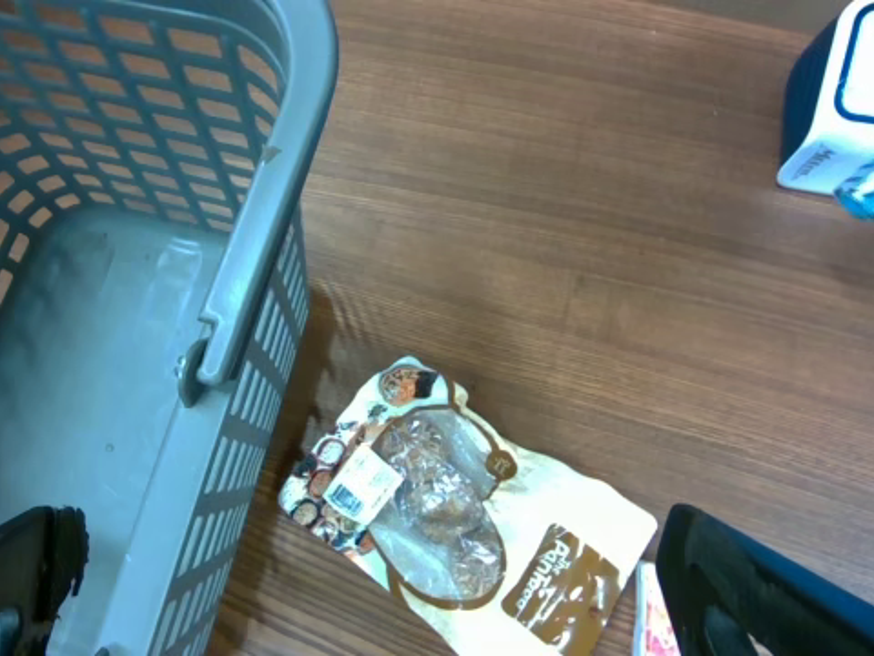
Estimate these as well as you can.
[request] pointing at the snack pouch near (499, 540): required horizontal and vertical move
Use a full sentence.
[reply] Lining the jaws up with the snack pouch near (499, 540) requires a translation of 9 cm to the right and 23 cm down.
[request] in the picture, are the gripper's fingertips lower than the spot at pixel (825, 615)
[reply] No.
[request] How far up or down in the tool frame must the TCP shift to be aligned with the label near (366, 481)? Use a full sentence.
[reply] The TCP, moving up or down in the end effector's frame to center on the label near (366, 481), needs to go 21 cm down.
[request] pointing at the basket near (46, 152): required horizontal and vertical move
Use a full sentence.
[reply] Lining the jaws up with the basket near (46, 152) requires a translation of 23 cm to the left and 0 cm up.
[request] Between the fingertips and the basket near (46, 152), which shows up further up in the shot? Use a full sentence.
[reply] In the shot, the basket near (46, 152) appears further up.
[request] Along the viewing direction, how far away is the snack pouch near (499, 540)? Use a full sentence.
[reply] The depth of the snack pouch near (499, 540) is 40 cm.
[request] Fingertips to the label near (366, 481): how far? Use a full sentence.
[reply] Measured from the fingertips, the label near (366, 481) is 33 cm away.
